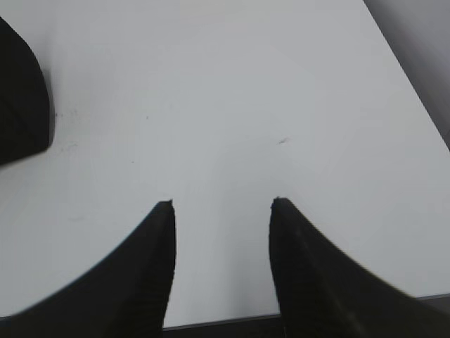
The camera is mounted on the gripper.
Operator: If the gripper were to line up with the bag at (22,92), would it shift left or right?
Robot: From what I can see, left.
